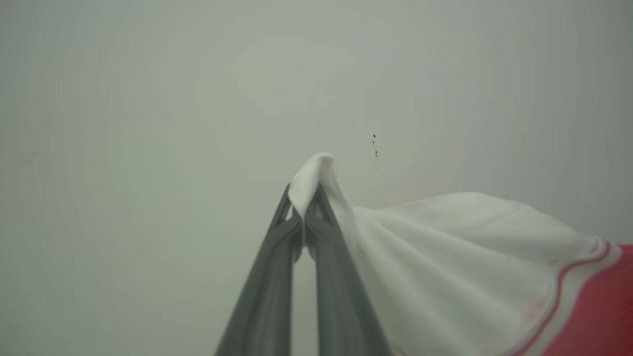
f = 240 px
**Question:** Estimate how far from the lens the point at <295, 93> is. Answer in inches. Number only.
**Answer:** 15.4

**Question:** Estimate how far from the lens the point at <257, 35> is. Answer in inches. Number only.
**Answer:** 15.3

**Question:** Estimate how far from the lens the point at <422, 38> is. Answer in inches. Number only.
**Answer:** 16.1

